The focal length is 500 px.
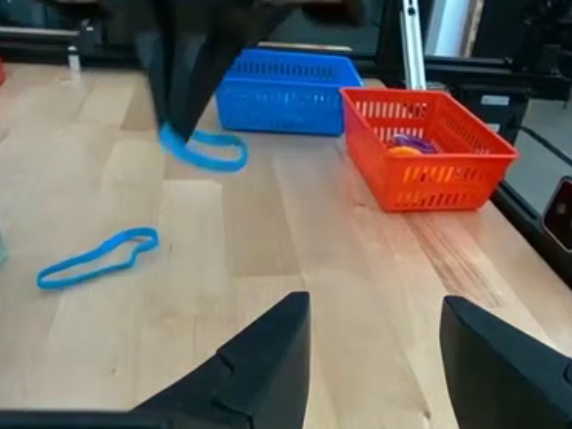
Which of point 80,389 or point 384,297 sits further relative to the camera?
point 384,297

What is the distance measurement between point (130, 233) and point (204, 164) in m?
0.11

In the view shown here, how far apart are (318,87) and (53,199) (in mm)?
254

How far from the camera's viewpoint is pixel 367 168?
42.7 cm

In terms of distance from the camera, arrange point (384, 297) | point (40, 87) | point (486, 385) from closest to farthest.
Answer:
point (486, 385) < point (384, 297) < point (40, 87)

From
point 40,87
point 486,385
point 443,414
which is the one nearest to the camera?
point 486,385

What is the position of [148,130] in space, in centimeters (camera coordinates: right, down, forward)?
(-13.4, -8.3, 50.6)

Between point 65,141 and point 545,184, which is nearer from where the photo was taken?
point 65,141

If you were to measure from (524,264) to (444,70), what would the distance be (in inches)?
17.91

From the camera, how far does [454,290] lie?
32.2 cm

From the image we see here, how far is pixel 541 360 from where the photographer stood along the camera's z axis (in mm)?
71

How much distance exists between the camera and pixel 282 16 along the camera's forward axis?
0.26m

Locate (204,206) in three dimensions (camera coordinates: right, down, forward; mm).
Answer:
(-62, -6, 391)

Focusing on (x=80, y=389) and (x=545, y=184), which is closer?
(x=80, y=389)

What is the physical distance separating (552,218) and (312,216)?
0.598ft

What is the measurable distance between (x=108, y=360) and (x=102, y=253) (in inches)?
3.65

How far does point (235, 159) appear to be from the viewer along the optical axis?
1.499ft

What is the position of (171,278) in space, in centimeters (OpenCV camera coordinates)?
(-7.0, 4.0, 31.6)

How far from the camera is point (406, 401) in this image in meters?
0.24

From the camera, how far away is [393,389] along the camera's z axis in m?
0.25

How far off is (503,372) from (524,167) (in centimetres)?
274.0

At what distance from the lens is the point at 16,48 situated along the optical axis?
25.55 inches

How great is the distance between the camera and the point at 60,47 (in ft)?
2.16
